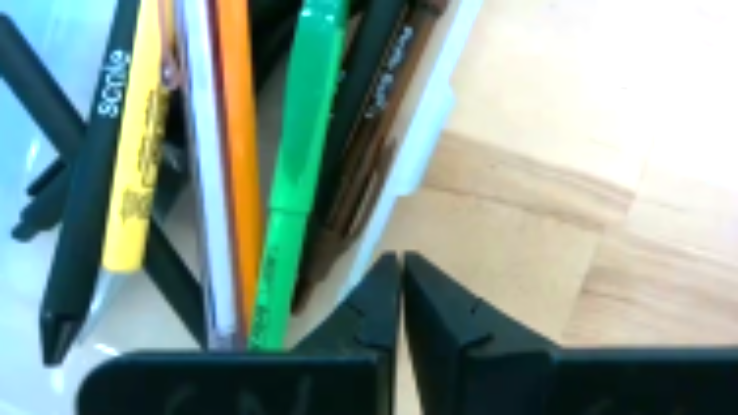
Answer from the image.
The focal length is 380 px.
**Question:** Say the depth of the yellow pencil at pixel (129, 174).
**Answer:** 3.7 inches

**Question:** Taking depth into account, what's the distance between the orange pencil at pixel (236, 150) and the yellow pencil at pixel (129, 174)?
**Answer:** 1.1 inches

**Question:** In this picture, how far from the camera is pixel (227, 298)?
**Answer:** 3.8 inches

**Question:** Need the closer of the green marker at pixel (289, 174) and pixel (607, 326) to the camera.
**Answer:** The green marker at pixel (289, 174)

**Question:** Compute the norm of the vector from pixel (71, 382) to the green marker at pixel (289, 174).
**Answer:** 4.6 inches

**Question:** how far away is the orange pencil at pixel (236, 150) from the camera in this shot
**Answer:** 3.6 inches

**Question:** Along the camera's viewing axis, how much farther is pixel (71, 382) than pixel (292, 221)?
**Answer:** 1.5 inches

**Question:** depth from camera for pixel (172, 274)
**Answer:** 4.3 inches

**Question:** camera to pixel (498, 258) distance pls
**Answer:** 4.7 inches

